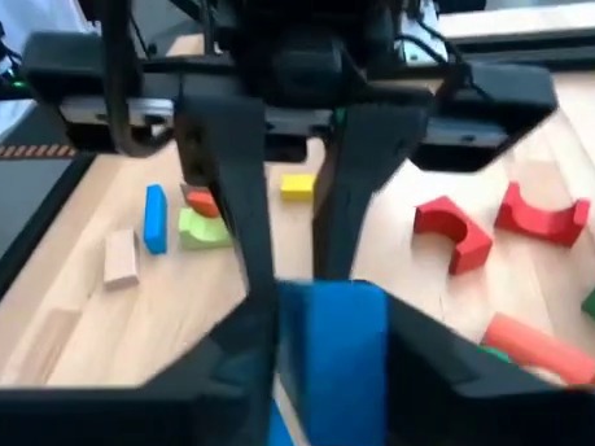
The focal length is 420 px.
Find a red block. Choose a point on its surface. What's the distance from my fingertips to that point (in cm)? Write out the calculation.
Where the fingertips would meet: pixel (308, 304), depth: about 10.9 cm
Red block: pixel (441, 219), depth: about 36.0 cm
Forward = object depth - fingertip depth = 36.0 - 10.9 = 25.1 cm
Right of the fingertips: about 13.8 cm
Down from the fingertips: about -3.0 cm
Distance = sqrt(forward^2 + right^2 + down^2) = sqrt(25.1^2 + 13.8^2 + (-3.0)^2) = 28.8 cm
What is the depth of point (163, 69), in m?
0.154
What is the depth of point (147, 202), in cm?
42.2
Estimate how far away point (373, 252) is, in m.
0.372
